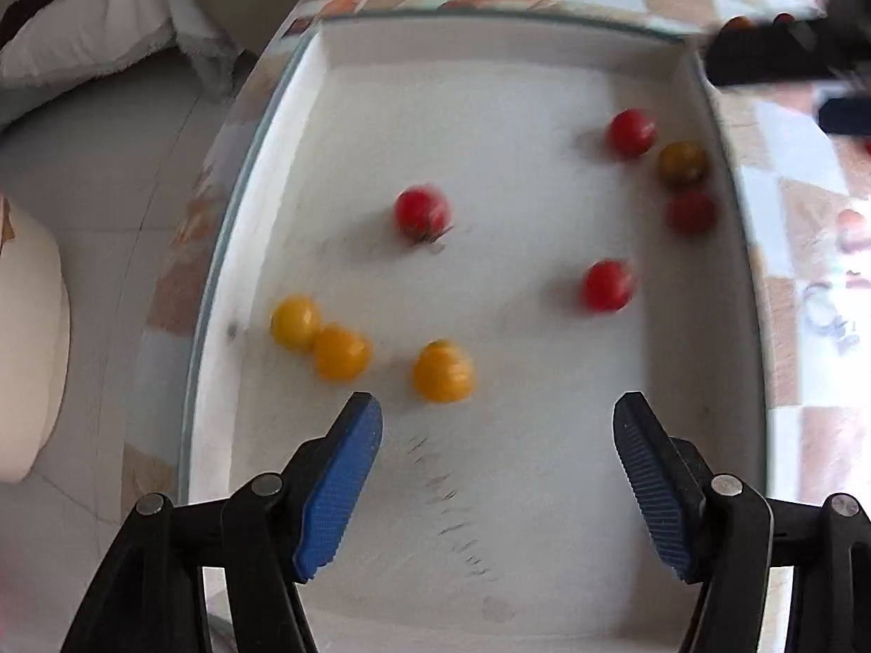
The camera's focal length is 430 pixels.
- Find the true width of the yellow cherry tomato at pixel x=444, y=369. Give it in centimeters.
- Around 2.1 centimeters.
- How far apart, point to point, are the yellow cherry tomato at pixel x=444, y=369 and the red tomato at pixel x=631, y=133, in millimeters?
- Around 133 millimeters.
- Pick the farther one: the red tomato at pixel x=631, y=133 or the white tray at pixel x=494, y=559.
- The red tomato.
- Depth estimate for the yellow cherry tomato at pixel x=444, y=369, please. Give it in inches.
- Around 5.7 inches.
